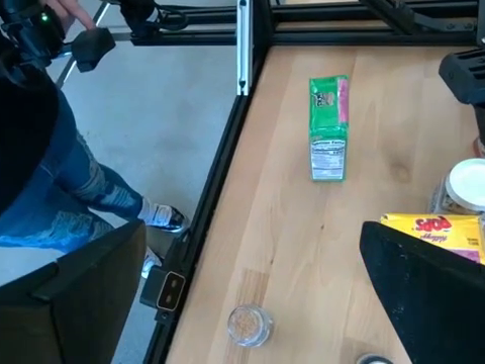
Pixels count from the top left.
If the robot picked up the green box located at (329,87), which way would it have to carry it in the image to reach the seasoning jar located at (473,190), down or up?
=> down
is the orange cereal box located at (453,232) left or right of the green box located at (329,87) in this picture?
=> right
To put the seasoning jar where the green box located at (329,87) is, should it go right or left in the photo?
=> left
Would moving the gripper ahead by 200 mm carry its fingertips past the orange cereal box located at (453,232)?
=> Yes.
Toward the orange cereal box located at (453,232), does the green box located at (329,87) need to move up or down in the image?
=> down
